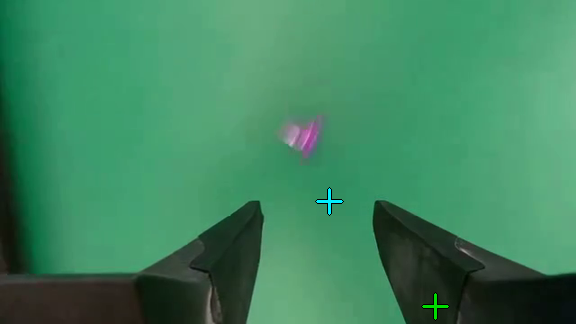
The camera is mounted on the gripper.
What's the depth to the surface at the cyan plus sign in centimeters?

15.4 centimeters

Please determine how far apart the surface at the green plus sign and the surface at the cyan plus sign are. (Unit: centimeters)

8.8 centimeters

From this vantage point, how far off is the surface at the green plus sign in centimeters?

6.8 centimeters

